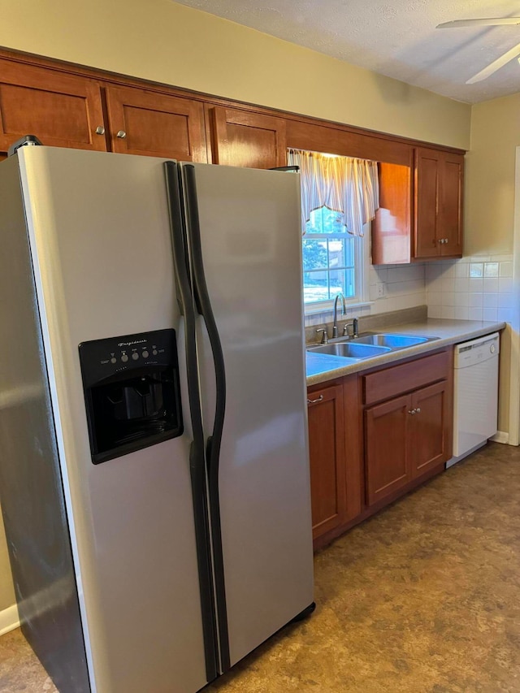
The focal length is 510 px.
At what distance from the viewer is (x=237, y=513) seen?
69.4 inches

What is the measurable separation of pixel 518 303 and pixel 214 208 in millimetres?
2869

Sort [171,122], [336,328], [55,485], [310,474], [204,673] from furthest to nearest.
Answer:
[336,328] > [310,474] > [171,122] > [204,673] > [55,485]

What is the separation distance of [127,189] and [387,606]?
6.45 ft

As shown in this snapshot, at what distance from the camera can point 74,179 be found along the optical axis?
130 centimetres

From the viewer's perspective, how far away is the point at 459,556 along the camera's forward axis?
253 cm

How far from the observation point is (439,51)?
2621 millimetres

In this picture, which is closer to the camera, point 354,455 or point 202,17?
point 202,17

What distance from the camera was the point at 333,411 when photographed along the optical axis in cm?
248

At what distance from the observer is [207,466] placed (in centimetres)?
163

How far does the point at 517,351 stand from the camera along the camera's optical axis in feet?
12.2

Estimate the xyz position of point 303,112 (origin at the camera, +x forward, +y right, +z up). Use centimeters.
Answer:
(250, 21, 114)

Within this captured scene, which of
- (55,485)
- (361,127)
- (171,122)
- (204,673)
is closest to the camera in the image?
(55,485)

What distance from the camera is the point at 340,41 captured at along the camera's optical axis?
7.95 feet

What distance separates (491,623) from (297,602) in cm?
79

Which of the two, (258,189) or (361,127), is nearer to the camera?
(258,189)

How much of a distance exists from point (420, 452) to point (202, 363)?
2013mm

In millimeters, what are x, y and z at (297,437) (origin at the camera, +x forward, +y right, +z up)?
(1948, 144, -347)

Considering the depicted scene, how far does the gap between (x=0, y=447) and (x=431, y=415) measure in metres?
2.39

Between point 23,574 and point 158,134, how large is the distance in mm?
1780

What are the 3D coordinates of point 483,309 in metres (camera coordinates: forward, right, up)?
(3.85, 1.68, 0.28)

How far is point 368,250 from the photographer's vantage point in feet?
11.8
